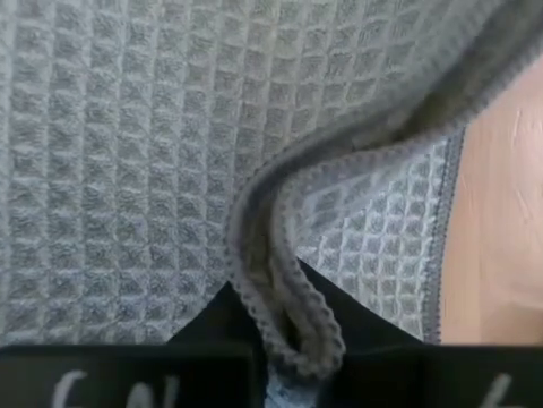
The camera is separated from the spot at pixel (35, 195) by 8.4 cm.
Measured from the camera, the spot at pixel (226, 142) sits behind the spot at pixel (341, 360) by 3.4 cm.
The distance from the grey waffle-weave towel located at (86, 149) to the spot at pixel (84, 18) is 3.1 cm.
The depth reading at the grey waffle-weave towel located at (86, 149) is 8.7 cm.
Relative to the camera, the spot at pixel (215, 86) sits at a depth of 9.7 cm.
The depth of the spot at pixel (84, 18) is 8.4 cm.
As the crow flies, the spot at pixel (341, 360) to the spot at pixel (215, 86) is 7.2 cm.
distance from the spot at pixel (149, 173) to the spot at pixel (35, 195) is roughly 2.8 cm
